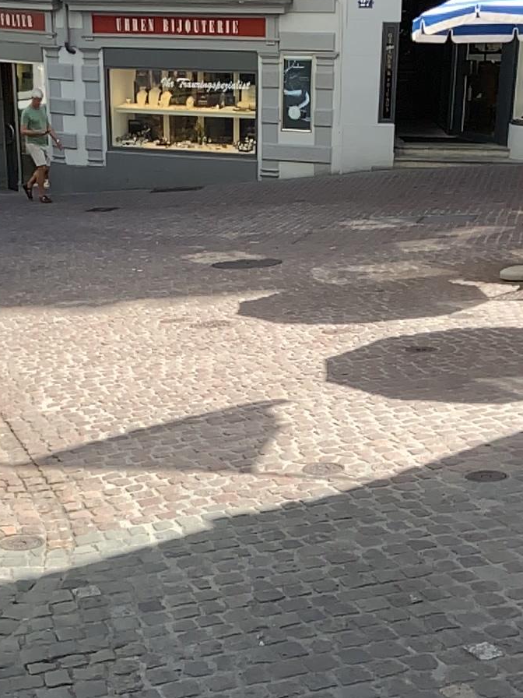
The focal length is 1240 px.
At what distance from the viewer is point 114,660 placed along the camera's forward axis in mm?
3608

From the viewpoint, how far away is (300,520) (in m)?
4.71

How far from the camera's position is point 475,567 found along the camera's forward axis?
4221 mm

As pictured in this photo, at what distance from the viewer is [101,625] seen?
3.86 metres
